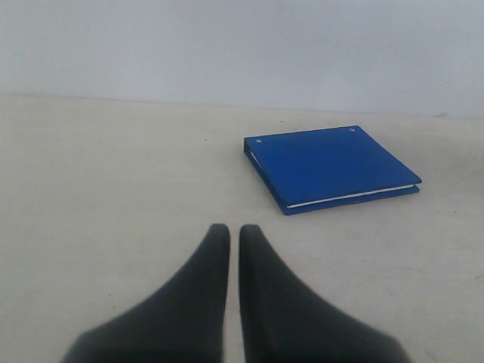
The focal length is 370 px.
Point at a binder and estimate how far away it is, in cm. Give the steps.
Location: (330, 167)
Opposite edges: (260, 176), (400, 161)
Span in pixels = sqrt((400 - 260)^2 + (176 - 161)^2) = 141 px
Real span: about 19.2 cm
Depth = focal length * real span / span in pixels = 370 * 19.2 / 141 = 50.4 cm
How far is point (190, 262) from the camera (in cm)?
8.7
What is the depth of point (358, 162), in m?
0.496
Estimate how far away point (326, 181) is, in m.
0.458
